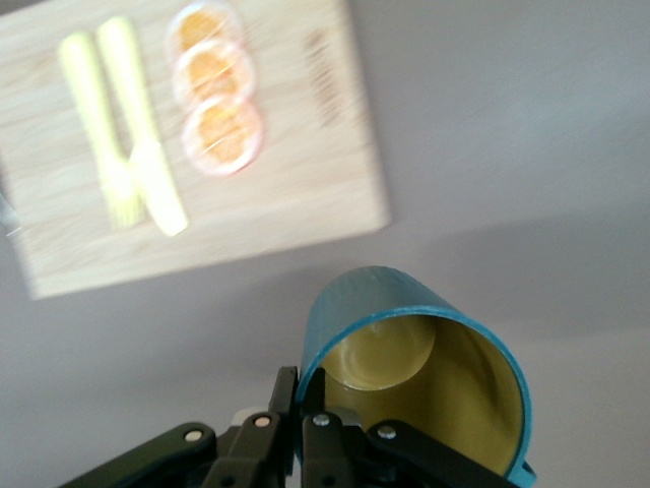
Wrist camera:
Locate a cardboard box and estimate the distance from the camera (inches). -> Not found.
which is nearer, pixel (219, 344) or pixel (443, 68) -> pixel (443, 68)
At which pixel can you see a teal cup, and how far away, in inches? -> (417, 356), 8.8 inches
Based on this photo, what's the distance between pixel (454, 403) and pixel (126, 236), in inches? Just the number. -> 12.0
